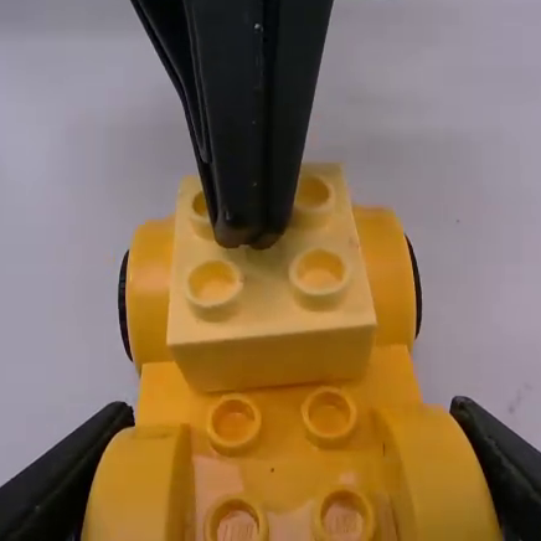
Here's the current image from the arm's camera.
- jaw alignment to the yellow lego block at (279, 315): 0.2 cm left / 3.0 cm up
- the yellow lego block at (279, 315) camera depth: 7.7 cm
